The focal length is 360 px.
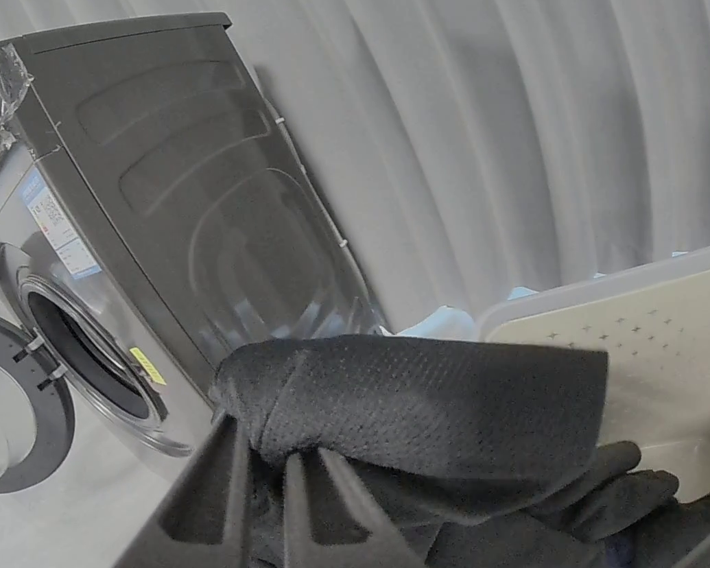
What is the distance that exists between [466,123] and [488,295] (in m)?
0.394

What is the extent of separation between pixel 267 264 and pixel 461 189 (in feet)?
1.490

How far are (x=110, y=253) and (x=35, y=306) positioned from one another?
0.389 meters

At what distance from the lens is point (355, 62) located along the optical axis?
24.30 inches

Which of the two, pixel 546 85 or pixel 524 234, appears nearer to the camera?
pixel 546 85

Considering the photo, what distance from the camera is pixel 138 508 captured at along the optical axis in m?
0.727

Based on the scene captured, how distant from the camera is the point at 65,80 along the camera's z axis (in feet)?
0.715

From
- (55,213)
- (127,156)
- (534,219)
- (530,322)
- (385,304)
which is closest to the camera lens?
(55,213)

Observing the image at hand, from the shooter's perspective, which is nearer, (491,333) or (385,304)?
(491,333)

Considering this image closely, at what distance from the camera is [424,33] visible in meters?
0.574

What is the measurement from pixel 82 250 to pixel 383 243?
663mm

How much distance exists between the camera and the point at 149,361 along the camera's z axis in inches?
12.99

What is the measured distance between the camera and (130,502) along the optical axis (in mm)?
747

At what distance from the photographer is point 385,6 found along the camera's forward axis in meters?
0.524

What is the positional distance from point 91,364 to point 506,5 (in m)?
0.986

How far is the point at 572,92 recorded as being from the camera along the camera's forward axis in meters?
0.558

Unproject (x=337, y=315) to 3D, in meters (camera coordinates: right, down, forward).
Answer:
(-0.027, 0.053, 0.598)

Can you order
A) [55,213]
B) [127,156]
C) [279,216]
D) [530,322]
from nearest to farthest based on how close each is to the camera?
[55,213]
[127,156]
[530,322]
[279,216]

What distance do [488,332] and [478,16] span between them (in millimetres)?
499

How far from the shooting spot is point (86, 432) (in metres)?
1.047

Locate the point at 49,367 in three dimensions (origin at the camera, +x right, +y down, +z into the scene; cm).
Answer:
(-58.5, 19.6, 54.2)

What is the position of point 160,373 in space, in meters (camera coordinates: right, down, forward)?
(-0.199, 0.102, 0.339)

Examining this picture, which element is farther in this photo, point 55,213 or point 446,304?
point 446,304
